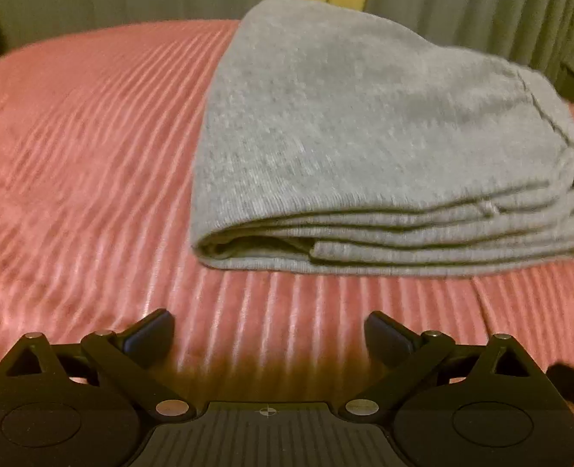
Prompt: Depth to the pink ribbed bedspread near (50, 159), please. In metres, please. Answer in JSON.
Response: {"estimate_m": 0.206}

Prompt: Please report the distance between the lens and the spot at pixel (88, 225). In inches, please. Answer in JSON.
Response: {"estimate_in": 6.8}

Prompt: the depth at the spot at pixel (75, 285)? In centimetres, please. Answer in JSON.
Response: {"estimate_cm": 14.9}

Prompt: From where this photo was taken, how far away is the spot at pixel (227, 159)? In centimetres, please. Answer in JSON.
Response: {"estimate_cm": 16.1}

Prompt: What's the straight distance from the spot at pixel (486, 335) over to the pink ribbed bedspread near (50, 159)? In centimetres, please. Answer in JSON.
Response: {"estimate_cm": 33.0}

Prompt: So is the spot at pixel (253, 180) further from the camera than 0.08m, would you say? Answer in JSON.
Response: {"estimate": true}

